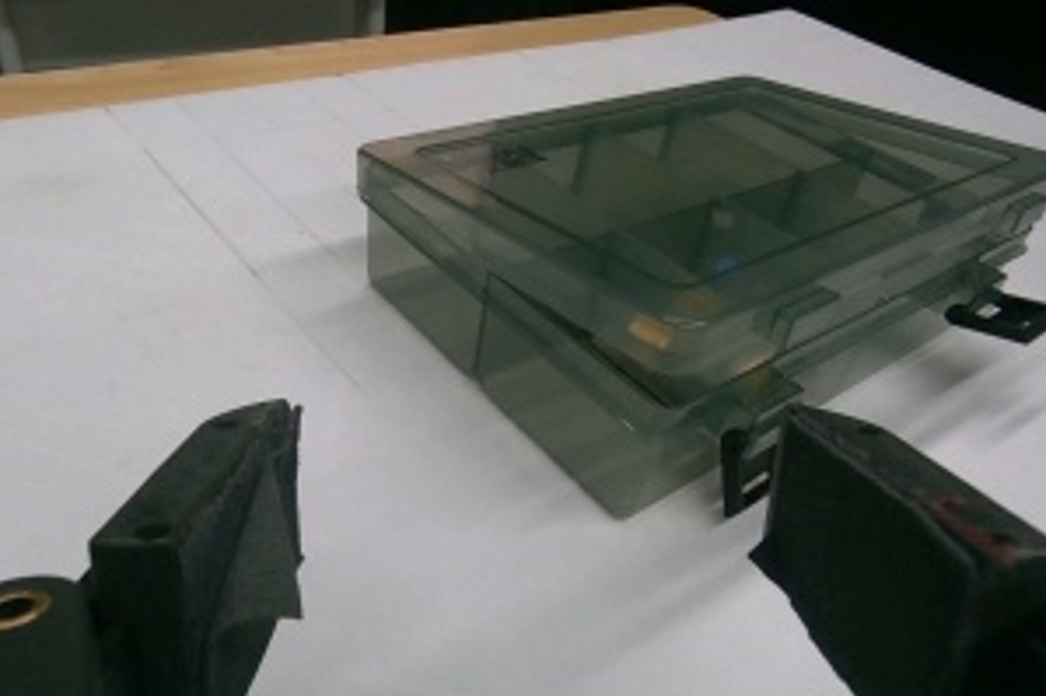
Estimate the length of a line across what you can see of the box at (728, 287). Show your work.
Real size ≈ 20.0 cm
Opposite edges: (432, 339), (1025, 235)
Size in pixels = √((1025 - 432)² + (339 - 235)²) = 602 px
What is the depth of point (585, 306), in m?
0.180
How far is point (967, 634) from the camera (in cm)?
6.3
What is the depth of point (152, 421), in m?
0.204
